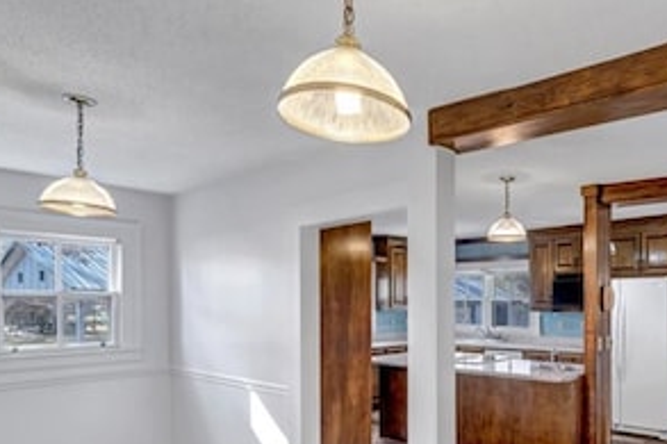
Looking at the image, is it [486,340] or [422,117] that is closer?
[422,117]

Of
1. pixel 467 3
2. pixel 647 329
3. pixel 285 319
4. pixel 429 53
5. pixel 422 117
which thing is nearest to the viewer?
pixel 467 3

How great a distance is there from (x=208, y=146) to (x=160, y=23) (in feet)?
5.19

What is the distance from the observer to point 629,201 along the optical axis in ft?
14.0

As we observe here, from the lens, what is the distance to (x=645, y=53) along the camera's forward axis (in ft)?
6.55

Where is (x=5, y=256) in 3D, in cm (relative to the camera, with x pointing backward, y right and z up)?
(-493, -232, -32)

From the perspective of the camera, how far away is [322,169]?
3723 mm

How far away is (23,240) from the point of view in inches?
198

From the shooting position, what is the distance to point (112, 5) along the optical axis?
218cm

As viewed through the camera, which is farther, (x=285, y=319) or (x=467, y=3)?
(x=285, y=319)

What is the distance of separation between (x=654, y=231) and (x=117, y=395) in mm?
5472

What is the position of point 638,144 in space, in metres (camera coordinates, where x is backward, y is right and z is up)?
(-3.22, 1.95, 0.51)

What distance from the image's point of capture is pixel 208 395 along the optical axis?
15.5ft

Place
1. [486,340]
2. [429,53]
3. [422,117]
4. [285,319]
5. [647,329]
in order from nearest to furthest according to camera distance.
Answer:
[429,53] → [422,117] → [285,319] → [647,329] → [486,340]

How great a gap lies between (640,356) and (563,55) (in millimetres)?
4045

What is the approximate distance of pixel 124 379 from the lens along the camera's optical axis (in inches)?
202

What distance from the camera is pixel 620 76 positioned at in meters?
2.07

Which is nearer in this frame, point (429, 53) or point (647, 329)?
point (429, 53)

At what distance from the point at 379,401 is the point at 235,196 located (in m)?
3.11

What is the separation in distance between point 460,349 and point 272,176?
169 inches

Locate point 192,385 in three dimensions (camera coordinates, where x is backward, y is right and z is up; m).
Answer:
(-4.96, -1.11, -1.42)

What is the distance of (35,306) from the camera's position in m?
5.00

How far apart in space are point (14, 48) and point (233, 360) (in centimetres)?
252
